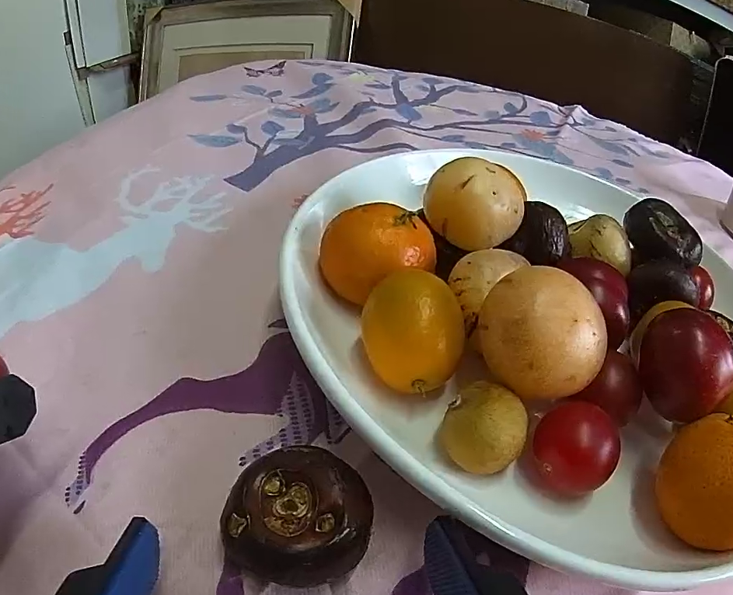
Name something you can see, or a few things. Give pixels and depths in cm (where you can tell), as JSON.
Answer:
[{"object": "dark brown fruit", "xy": [298, 527], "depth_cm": 11.2}, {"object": "white bowl", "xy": [314, 308]}]

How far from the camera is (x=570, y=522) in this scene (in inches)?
5.14

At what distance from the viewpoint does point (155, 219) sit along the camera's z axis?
0.26 metres

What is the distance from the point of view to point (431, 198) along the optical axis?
0.642 feet

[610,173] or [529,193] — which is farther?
[610,173]

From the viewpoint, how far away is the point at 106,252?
230mm

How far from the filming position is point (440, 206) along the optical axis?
19.2 cm

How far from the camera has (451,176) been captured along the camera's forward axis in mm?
192

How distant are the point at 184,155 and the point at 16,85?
1.08 m

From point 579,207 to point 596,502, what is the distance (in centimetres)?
19.4

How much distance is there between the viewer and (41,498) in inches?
4.85

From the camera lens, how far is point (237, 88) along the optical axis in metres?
0.51

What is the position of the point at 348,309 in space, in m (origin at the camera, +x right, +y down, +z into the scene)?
(-0.007, 0.005, 0.189)

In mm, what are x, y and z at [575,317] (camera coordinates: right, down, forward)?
(63, 3, 136)

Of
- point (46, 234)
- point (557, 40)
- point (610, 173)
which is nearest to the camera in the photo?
point (46, 234)

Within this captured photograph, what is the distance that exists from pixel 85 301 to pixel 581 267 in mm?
218

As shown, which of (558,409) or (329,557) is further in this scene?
(558,409)

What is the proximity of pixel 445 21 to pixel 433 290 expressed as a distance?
1134 mm
